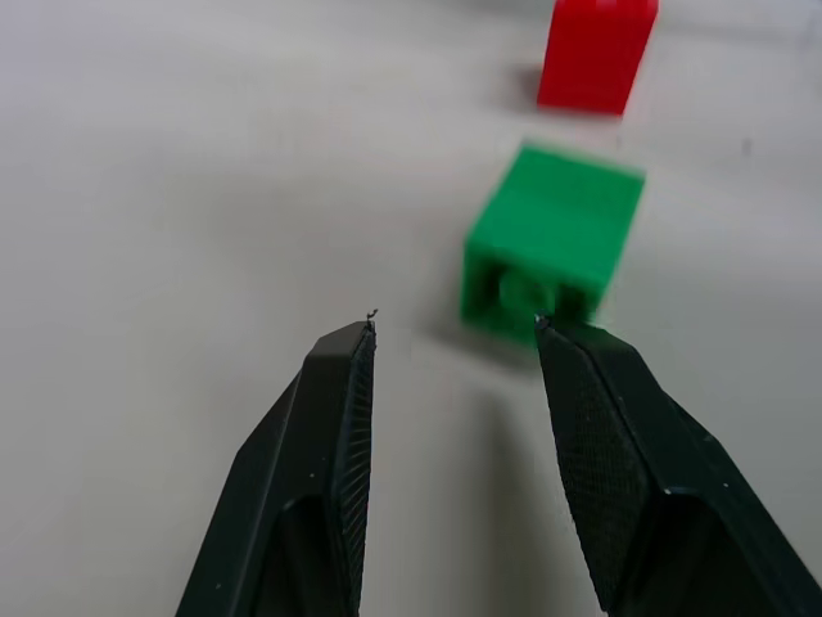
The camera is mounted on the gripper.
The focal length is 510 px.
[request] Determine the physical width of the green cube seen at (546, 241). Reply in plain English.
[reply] I'd estimate 1.2 inches.
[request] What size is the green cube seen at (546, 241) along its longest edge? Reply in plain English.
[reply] Looks like 1.9 inches.
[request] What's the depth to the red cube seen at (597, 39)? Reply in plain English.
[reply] The red cube seen at (597, 39) sits about 6.2 inches away.
